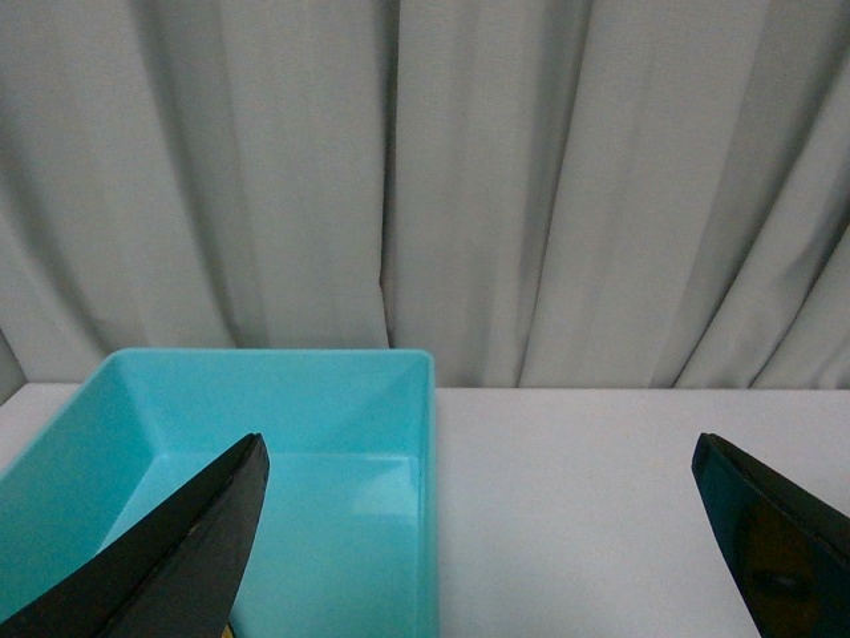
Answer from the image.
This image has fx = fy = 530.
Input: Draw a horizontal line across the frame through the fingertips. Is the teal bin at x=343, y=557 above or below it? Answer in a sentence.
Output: The teal bin at x=343, y=557 appears below the fingertips in the frame.
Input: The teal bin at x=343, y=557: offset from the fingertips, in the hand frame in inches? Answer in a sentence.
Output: Your fingertips get to the teal bin if you move the hand 2.5 inches left, 9.9 inches down and 6.3 inches forward.
